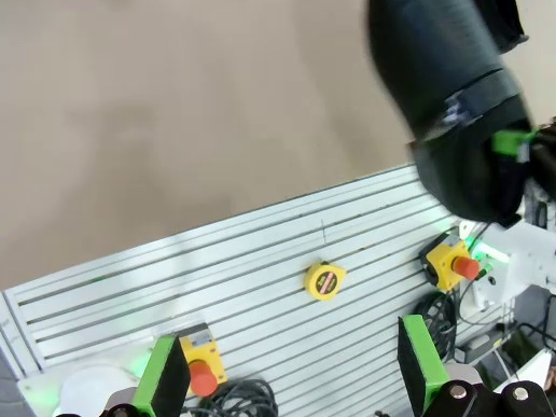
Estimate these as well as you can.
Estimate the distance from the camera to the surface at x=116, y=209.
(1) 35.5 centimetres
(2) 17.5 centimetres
1

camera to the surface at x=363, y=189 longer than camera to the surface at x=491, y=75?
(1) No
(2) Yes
2

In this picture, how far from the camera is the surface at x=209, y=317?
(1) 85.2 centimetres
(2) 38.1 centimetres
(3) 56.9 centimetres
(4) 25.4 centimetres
3

